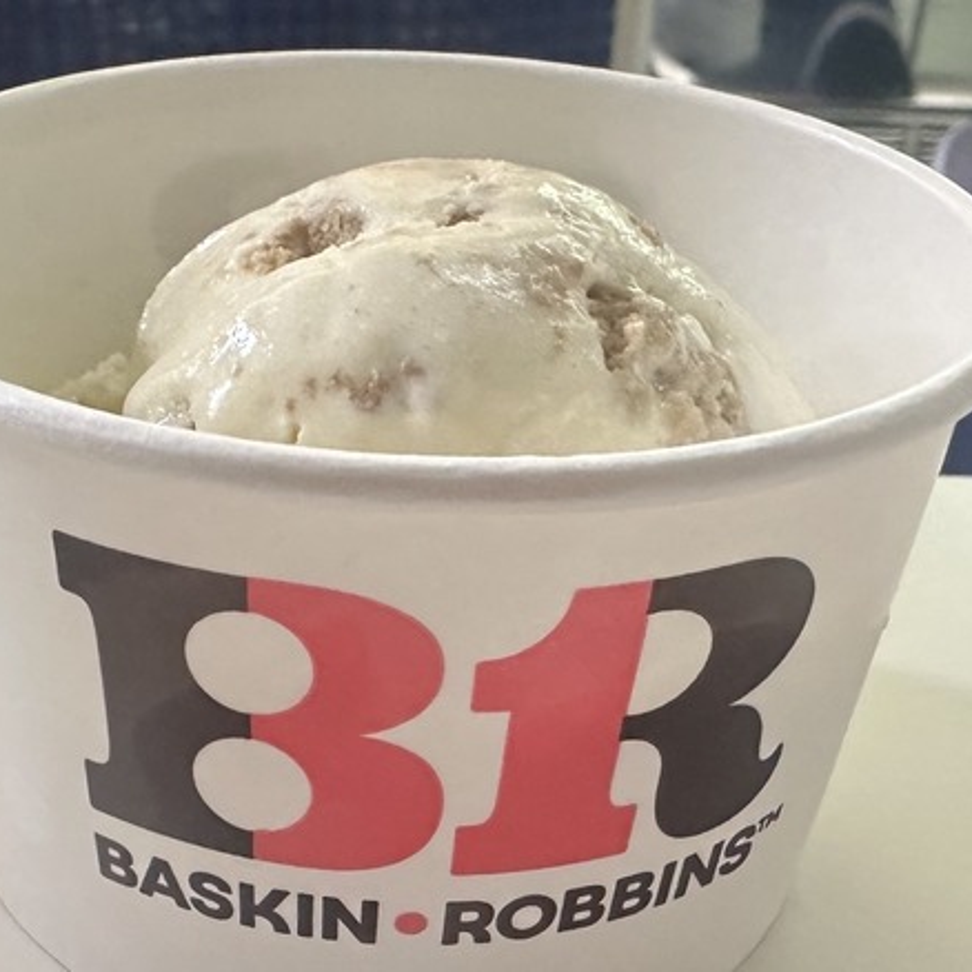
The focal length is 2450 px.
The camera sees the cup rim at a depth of 17.8cm.
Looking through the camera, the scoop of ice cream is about 21.2cm away.
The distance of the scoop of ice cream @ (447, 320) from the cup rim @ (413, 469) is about 3.6cm.
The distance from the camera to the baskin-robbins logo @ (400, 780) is 19.8cm.
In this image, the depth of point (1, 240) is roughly 25.3cm.
